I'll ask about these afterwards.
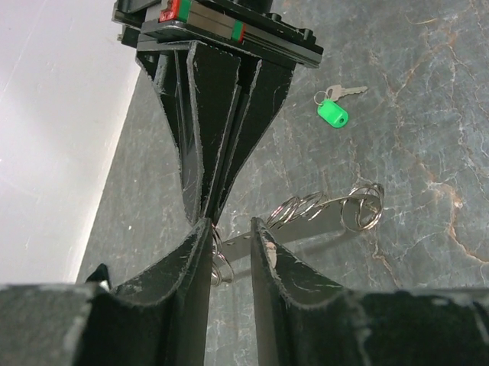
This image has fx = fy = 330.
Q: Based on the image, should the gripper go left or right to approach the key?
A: right
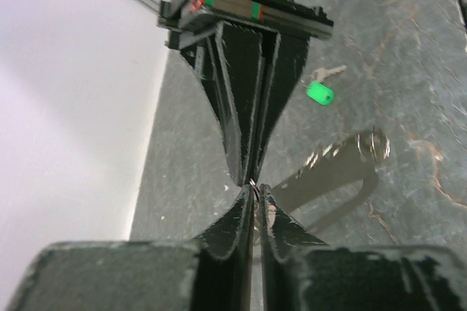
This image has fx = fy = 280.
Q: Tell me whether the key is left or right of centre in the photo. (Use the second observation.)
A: right
